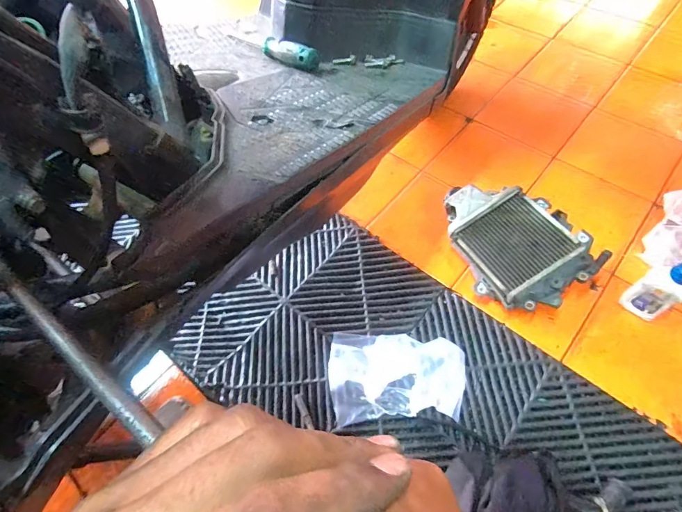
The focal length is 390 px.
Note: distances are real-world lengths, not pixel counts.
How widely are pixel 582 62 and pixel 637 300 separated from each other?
2.316 feet

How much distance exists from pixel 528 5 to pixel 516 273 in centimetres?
101.0

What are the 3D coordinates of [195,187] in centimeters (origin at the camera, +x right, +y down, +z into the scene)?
(-9.6, -4.5, 25.7)

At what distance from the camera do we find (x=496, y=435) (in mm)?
563

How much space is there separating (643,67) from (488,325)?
2.773ft

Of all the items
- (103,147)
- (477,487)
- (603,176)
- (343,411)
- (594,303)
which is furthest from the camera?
(603,176)

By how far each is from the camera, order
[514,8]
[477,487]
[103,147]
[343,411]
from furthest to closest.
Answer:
[514,8] > [343,411] > [477,487] > [103,147]

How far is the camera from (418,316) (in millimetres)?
666

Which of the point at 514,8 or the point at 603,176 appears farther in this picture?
the point at 514,8

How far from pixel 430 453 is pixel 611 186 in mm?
670

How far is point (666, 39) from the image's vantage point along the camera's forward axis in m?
1.010

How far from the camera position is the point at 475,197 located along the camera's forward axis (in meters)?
0.683

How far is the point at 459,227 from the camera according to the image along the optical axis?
664 mm

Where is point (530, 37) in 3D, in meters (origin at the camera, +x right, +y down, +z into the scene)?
(0.528, -0.607, 1.077)

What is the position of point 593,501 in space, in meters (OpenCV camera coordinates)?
(0.330, 0.320, 0.504)

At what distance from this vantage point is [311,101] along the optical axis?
40.6cm

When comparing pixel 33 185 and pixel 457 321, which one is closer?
pixel 33 185

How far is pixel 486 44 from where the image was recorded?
107.5cm

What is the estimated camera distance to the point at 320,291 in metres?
0.702

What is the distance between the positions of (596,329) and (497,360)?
0.572 ft

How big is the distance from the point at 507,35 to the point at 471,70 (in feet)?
0.715

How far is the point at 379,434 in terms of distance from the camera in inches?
22.71

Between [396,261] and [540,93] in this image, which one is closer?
[396,261]
